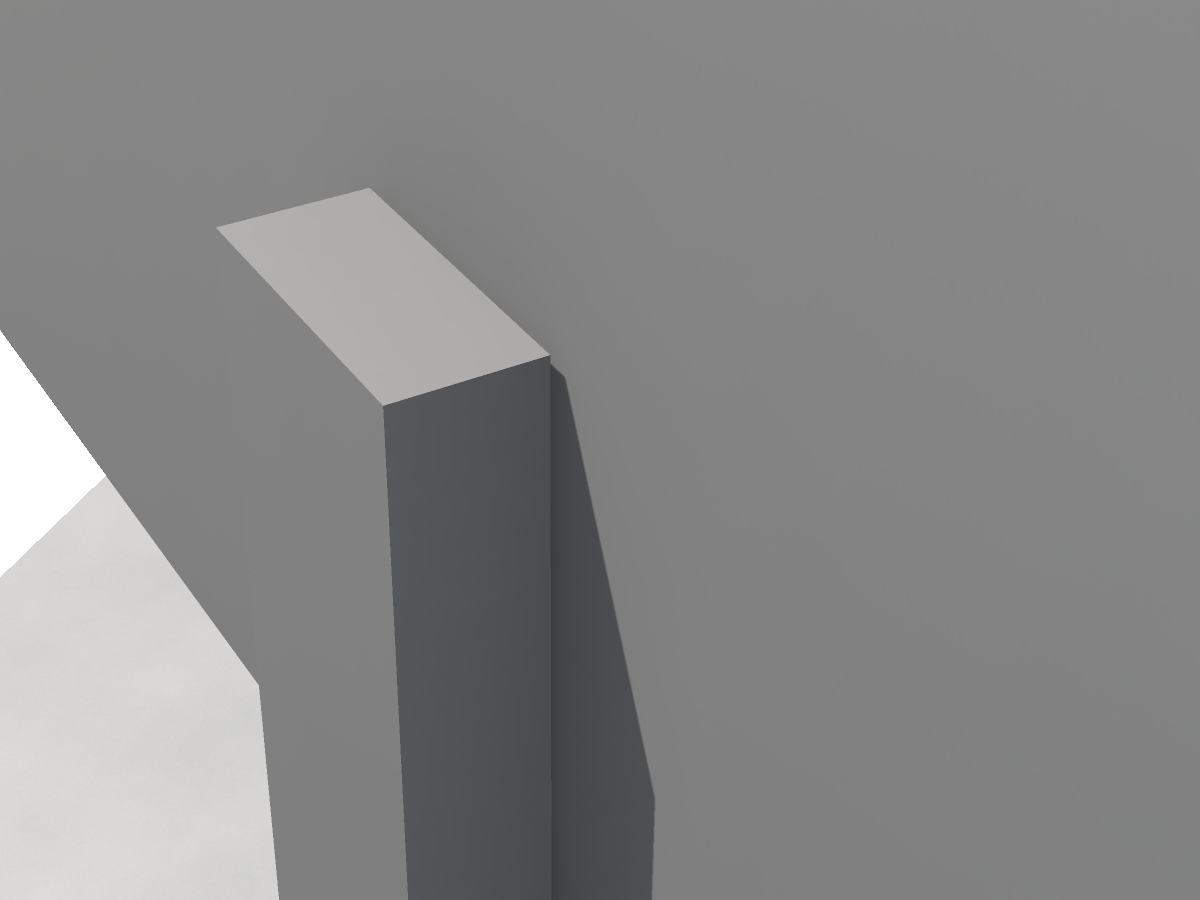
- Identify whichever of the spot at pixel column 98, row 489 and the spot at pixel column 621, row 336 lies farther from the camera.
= spot at pixel column 98, row 489
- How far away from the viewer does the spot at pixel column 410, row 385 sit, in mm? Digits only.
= 307
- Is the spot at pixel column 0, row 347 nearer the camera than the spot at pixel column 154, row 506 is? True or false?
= False
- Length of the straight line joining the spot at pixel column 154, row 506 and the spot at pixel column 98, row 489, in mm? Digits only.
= 258
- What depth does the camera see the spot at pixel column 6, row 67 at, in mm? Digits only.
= 523
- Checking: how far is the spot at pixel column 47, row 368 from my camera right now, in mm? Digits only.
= 570
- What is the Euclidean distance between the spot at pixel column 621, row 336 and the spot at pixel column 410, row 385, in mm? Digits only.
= 30
